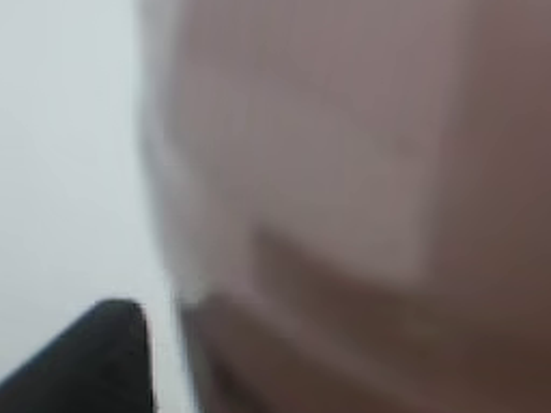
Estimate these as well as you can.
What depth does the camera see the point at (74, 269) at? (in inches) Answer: 9.4 inches
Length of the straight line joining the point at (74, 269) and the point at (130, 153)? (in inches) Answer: 1.5 inches
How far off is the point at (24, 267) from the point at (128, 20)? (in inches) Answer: 3.6 inches
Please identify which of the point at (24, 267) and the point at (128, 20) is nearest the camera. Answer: the point at (24, 267)
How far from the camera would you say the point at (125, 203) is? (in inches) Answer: 10.0 inches
